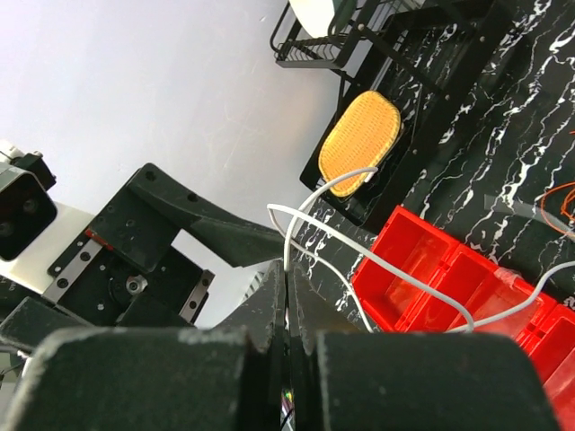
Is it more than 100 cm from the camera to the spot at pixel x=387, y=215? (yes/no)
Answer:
No.
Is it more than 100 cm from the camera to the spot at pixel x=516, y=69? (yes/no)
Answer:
No.
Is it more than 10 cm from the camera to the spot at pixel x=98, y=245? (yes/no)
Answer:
Yes.
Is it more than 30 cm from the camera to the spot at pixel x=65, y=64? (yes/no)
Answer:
Yes.
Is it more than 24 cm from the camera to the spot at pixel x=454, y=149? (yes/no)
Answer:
Yes.
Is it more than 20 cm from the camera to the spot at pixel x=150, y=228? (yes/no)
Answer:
Yes.
